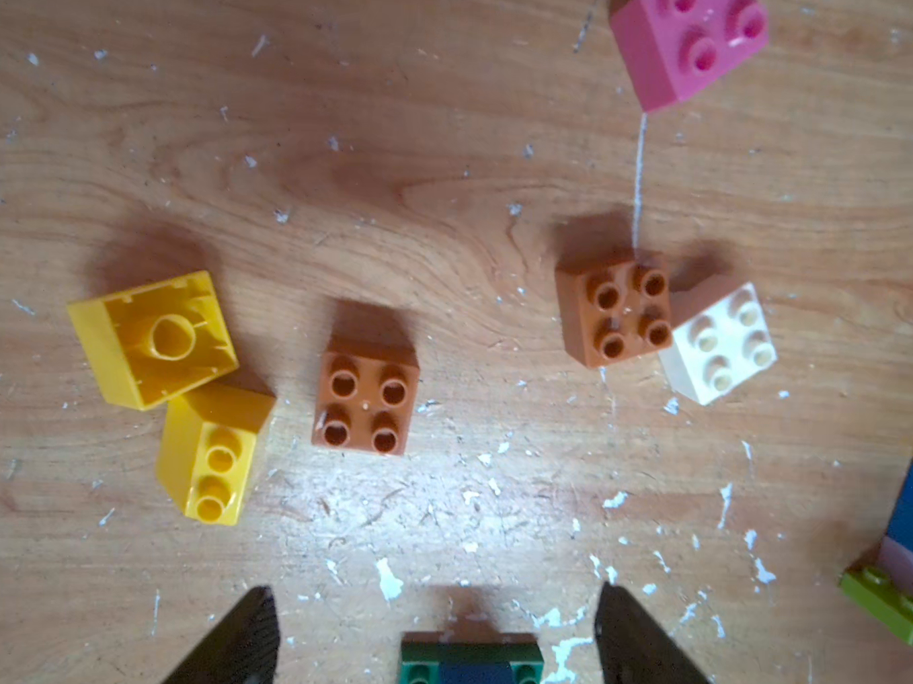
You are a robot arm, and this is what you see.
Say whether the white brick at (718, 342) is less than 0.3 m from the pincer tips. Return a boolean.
true
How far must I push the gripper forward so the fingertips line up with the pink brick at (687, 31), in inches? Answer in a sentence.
Moving straight along its axis, the tool tip reaches the level of the pink brick at (687, 31) after 3.8 in.
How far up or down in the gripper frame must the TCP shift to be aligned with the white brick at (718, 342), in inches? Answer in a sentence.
In the end effector's frame, the vertical correction needed to align with the white brick at (718, 342) is 0.8 in up.
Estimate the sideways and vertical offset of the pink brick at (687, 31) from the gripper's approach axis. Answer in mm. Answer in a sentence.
The in-plane displacement from the gripper axis to the pink brick at (687, 31) amounts to 76 mm right and 107 mm up.
